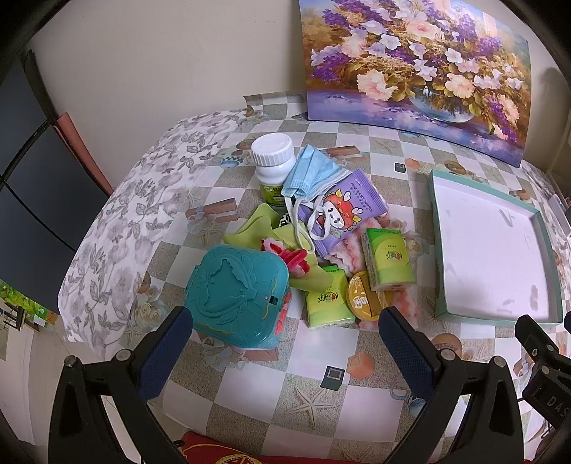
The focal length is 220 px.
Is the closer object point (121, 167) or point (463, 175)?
point (463, 175)

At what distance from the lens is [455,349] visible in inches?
6.74

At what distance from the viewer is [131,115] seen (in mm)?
631

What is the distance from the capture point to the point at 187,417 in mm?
177

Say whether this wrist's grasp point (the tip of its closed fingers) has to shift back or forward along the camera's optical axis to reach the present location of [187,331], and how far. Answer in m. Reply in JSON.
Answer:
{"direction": "back", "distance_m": 0.034}

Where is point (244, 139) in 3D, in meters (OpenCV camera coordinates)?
(-0.089, -0.232, 0.437)

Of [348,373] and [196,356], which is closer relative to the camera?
[348,373]

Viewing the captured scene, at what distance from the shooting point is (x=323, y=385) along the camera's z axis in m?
0.19

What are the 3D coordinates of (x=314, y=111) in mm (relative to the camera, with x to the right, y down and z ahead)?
(67, -298, 422)

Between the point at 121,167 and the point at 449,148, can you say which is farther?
the point at 121,167

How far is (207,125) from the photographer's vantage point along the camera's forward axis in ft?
1.73

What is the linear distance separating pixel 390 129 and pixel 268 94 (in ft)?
1.01

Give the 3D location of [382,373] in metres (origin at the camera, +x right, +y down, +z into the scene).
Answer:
(0.101, 0.132, 0.181)

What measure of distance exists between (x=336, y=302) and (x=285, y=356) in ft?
0.26

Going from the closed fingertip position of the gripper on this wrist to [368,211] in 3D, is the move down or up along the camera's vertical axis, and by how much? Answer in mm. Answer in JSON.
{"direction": "up", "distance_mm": 72}

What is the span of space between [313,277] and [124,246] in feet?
1.15

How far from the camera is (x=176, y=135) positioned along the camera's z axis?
21.14 inches

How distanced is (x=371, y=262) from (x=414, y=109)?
1.275 feet

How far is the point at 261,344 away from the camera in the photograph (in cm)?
15.4

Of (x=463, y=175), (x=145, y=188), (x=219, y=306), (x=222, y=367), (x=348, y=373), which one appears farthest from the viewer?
(x=145, y=188)

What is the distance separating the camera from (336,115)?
0.41 m

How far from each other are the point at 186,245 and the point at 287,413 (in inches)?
10.35

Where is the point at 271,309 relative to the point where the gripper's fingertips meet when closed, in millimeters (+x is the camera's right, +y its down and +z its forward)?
(-9, 12, 25)

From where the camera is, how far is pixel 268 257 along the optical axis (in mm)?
176

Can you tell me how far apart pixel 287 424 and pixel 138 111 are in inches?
40.64

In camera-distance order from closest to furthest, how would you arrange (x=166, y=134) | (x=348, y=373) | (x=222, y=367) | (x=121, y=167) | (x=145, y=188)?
(x=348, y=373) < (x=222, y=367) < (x=145, y=188) < (x=166, y=134) < (x=121, y=167)

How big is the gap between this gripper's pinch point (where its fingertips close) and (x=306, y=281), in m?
0.09
